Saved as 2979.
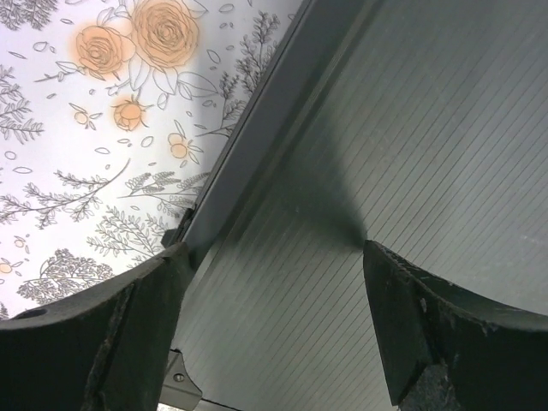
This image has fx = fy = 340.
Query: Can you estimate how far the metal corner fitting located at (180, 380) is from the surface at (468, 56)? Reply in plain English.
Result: A straight line from the surface at (468, 56) to the metal corner fitting located at (180, 380) would be 197 millimetres long.
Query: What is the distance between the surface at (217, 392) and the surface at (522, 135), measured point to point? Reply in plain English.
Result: The vector from the surface at (217, 392) to the surface at (522, 135) has a length of 189 millimetres.
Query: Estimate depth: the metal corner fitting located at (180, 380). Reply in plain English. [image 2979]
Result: The range from the camera to the metal corner fitting located at (180, 380) is 171 millimetres.
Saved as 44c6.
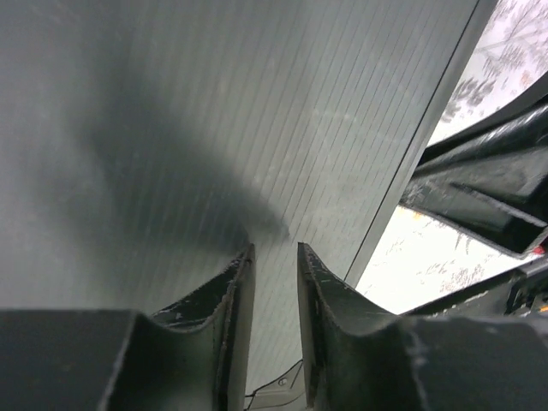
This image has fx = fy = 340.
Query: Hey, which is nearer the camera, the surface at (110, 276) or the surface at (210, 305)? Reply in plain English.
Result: Between the surface at (210, 305) and the surface at (110, 276), the nearer to the camera turns out to be the surface at (210, 305).
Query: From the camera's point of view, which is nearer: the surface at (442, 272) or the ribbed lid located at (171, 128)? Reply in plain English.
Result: Of the surface at (442, 272) and the ribbed lid located at (171, 128), the one in front from the camera's view is the ribbed lid located at (171, 128).
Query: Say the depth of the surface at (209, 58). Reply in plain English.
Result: Relative to the camera, the surface at (209, 58) sits at a depth of 110 millimetres.
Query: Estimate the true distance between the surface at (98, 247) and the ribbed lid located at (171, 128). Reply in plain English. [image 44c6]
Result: Taking depth into account, the surface at (98, 247) and the ribbed lid located at (171, 128) are 52 millimetres apart.
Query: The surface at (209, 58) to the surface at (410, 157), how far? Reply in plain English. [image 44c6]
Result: Straight-line distance, the surface at (209, 58) to the surface at (410, 157): 108 millimetres.
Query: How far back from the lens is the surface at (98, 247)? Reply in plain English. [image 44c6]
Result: The camera is separated from the surface at (98, 247) by 123 millimetres.
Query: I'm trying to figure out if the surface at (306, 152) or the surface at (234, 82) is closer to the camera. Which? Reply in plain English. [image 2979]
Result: Of the surface at (306, 152) and the surface at (234, 82), the camera is closer to the surface at (306, 152).
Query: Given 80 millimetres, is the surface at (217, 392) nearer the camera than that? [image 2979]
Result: No.
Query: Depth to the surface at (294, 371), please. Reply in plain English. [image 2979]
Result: The camera depth at the surface at (294, 371) is 175 millimetres.
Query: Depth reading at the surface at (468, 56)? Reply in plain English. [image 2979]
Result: From the lens, the surface at (468, 56) is about 126 millimetres away.
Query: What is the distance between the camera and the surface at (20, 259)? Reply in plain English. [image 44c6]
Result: The surface at (20, 259) lies at roughly 115 millimetres from the camera.
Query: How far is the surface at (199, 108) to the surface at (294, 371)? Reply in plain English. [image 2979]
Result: A string stretched from the surface at (199, 108) to the surface at (294, 371) would measure 167 millimetres.
